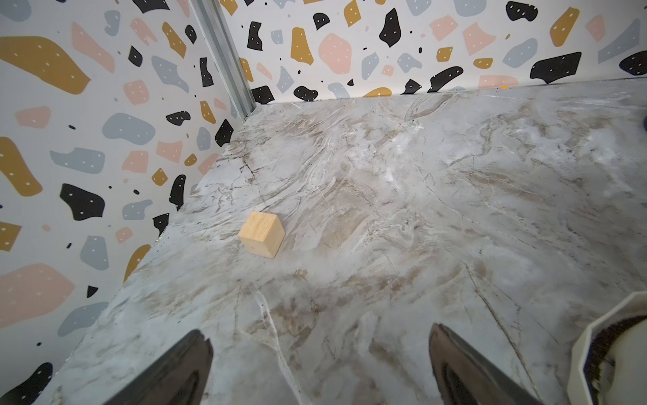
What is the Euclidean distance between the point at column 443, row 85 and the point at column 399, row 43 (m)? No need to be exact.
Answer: That's roughly 0.10 m.
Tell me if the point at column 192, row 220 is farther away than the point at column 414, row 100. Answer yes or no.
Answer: no
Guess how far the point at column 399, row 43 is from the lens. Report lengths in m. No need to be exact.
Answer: The point at column 399, row 43 sits about 0.36 m away.
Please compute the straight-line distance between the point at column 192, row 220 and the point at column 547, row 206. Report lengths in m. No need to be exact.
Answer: approx 0.37 m
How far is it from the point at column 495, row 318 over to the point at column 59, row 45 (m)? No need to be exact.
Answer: Somewhere around 0.45 m.
